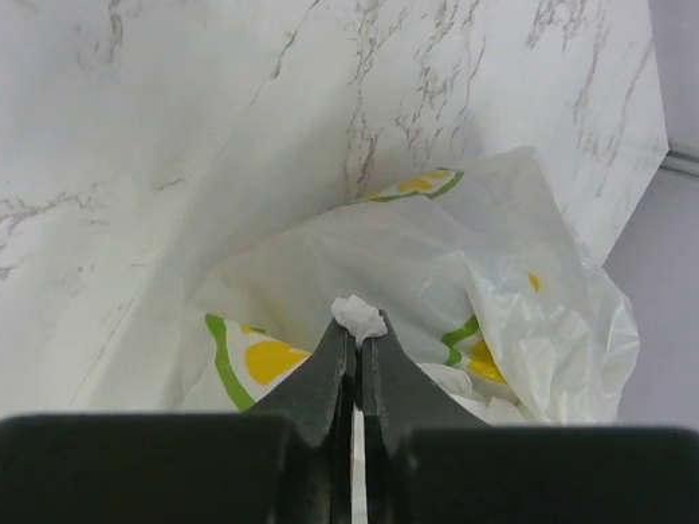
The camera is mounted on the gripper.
Prompt: Out of the point at x=8, y=255 and the point at x=436, y=176, which is closer in?
[A] the point at x=436, y=176
[B] the point at x=8, y=255
Response: [B]

Prompt: How far does the point at x=353, y=11 lie from the point of view of this shot?
[A] 4 centimeters
[B] 24 centimeters
[C] 13 centimeters
[D] 7 centimeters
Response: [B]

Prompt: Give me the direct distance from the point at x=360, y=153 to the point at x=8, y=255.
[A] 16 centimeters
[B] 11 centimeters
Response: [A]

Prompt: How distant is the point at x=621, y=174 from the point at x=651, y=414?
[A] 16 centimeters
[B] 28 centimeters
[C] 9 centimeters
Response: [B]

Prompt: What is the distance between the camera and the point at x=621, y=174?
[A] 12 centimeters
[B] 55 centimeters
[C] 116 centimeters
[D] 26 centimeters
Response: [B]

